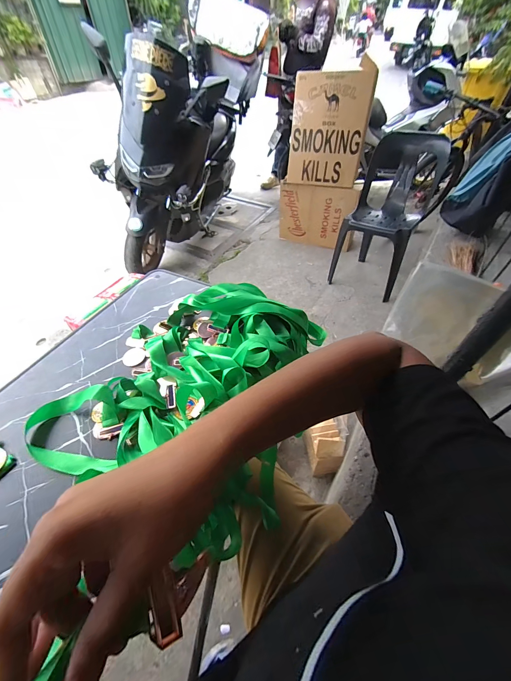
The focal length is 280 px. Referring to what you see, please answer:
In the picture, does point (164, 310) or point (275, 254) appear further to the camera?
point (275, 254)

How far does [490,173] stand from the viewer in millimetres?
1210

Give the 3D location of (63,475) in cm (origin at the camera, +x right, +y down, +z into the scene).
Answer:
(-26.0, 18.2, 37.6)

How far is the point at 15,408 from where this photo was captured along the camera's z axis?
1.474ft

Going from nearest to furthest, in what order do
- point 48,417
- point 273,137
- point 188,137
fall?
1. point 48,417
2. point 188,137
3. point 273,137

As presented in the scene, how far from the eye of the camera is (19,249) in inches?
73.38

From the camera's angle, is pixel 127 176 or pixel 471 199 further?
pixel 127 176

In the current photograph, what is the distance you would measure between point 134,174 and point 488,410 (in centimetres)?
185.3

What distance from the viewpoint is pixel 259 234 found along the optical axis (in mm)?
2347

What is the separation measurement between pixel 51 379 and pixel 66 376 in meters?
0.025

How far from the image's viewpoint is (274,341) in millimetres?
474

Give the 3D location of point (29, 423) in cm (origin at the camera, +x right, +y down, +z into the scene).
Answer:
(-32.8, 12.0, 40.4)

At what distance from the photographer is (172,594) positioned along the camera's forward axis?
0.156 meters

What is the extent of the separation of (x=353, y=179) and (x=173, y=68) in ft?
3.740

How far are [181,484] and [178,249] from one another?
2.373 meters

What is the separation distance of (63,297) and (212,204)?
1359 mm

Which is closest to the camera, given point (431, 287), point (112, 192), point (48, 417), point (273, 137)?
point (48, 417)

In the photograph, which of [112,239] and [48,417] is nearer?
[48,417]

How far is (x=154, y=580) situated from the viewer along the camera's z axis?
0.155 metres

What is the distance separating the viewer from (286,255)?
2026 mm

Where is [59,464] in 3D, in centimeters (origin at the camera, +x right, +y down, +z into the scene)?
(-26.9, 17.1, 38.2)

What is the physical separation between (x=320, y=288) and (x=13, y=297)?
6.686 feet

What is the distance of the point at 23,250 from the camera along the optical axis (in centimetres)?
187.3
